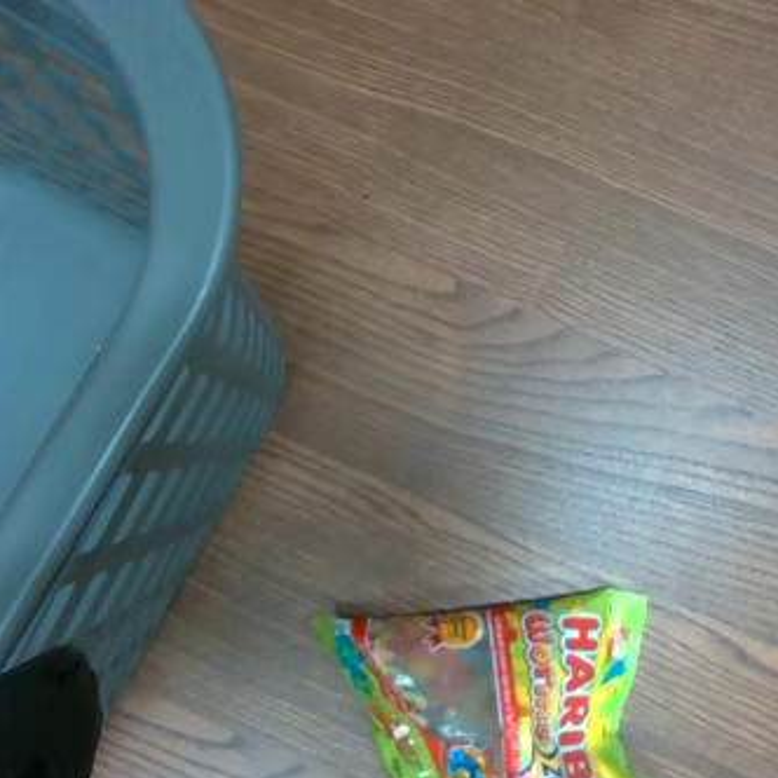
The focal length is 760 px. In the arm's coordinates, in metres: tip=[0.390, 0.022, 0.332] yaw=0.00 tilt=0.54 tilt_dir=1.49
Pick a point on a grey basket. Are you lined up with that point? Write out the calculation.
Grey basket: at (8, 352)
Where the gripper would land: (459, 531)
Error right in the image ≈ -0.260 m
Error up in the image ≈ 0.098 m
Image right, in the arm's axes = (cos(yaw), sin(yaw)) = (cos(0.00), sin(0.00)) = (1.000, 0.000)
Image up, in the arm's axes = (-sin(yaw), cos(yaw)) = (0.000, 1.000)
Move = error right · image right + error up · image up = -0.260 · (1.000, 0.000) + 0.098 · (0.000, 1.000) = (-0.260, 0.098) m
New position = tip + move = (0.390, 0.022) + (-0.260, 0.098) = (0.130, 0.120) m
Length of the move = √((-0.260)² + 0.098²) = 0.278 m
Lined up (within 0.02 m)? 0.278 ≥ 0.02, so no
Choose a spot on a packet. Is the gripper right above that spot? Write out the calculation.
Packet: at (493, 683)
Where the gripper would land: (459, 531)
Error right in the image ≈ 0.018 m
Error up in the image ≈ -0.074 m
Image right, in the arm's axes = (cos(yaw), sin(yaw)) = (cos(0.00), sin(0.00)) = (1.000, 0.000)
Image up, in the arm's axes = (-sin(yaw), cos(yaw)) = (0.000, 1.000)
Move = error right · image right + error up · image up = 0.018 · (1.000, 0.000) + (-0.074) · (0.000, 1.000) = (0.018, -0.074) m
New position = tip + move = (0.390, 0.022) + (0.018, -0.074) = (0.408, -0.052) m
Length of the move = √(0.018² + (-0.074)²) = 0.076 m
Lined up (within 0.02 m)? 0.076 ≥ 0.02, so no
